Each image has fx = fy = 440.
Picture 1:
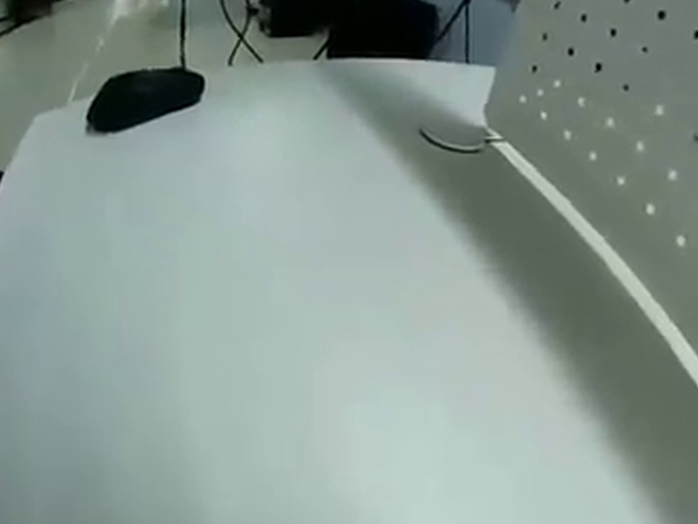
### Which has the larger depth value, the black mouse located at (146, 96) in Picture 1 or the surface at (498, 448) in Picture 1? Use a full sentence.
Ranking the black mouse located at (146, 96) in Picture 1 and the surface at (498, 448) in Picture 1 by depth, the farther comes out as the black mouse located at (146, 96) in Picture 1.

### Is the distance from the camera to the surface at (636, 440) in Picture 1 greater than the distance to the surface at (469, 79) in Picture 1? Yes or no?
No.

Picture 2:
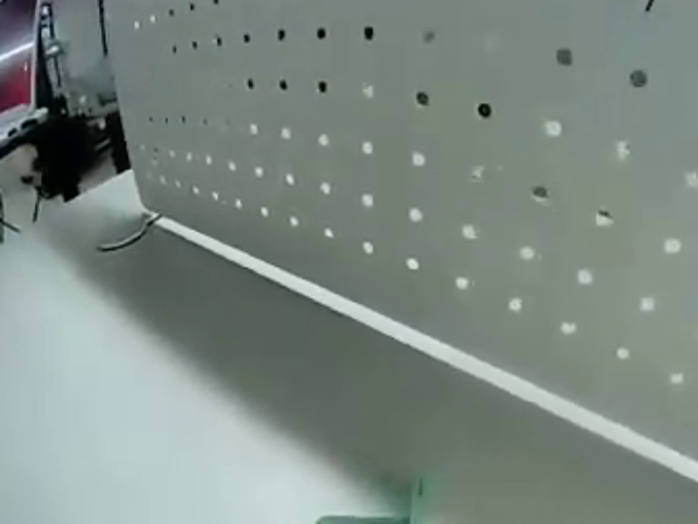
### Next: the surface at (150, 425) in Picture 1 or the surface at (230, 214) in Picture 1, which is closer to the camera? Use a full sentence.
Of the surface at (150, 425) in Picture 1 and the surface at (230, 214) in Picture 1, nearest the camera position is the surface at (150, 425) in Picture 1.

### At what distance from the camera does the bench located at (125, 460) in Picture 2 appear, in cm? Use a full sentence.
The camera sees the bench located at (125, 460) in Picture 2 at a depth of 17.3 cm.

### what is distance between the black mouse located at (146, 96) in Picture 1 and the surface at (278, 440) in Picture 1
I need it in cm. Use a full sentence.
The black mouse located at (146, 96) in Picture 1 and the surface at (278, 440) in Picture 1 are 29.0 cm apart.

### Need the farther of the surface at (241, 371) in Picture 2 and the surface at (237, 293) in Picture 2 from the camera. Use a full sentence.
In terms of distance to the camera, between the surface at (241, 371) in Picture 2 and the surface at (237, 293) in Picture 2 the larger belongs to the surface at (237, 293) in Picture 2.

